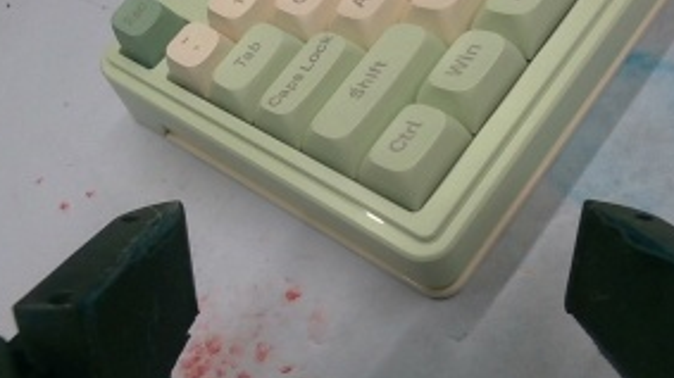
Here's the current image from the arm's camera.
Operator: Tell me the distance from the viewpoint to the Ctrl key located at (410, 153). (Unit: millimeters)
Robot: 114 millimeters
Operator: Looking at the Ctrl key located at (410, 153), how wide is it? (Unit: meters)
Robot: 0.023 meters
